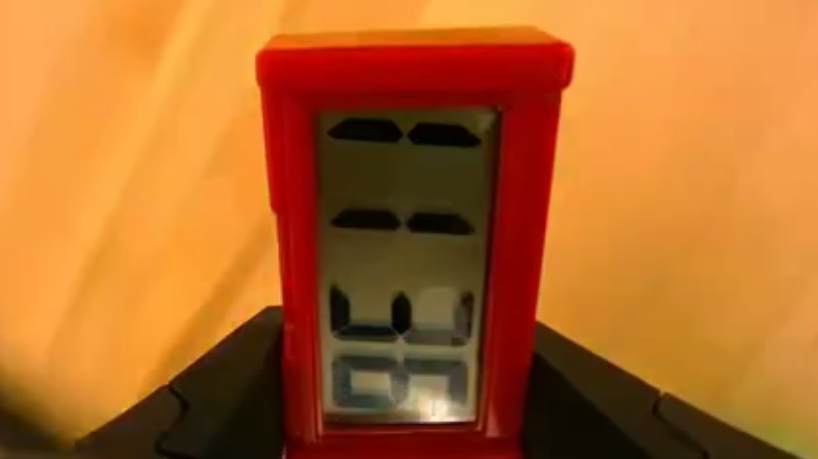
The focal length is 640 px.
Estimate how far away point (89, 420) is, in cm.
32.6
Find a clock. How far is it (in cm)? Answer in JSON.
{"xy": [410, 114], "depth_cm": 7.7}
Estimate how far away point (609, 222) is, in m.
0.257
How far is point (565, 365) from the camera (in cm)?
8.2
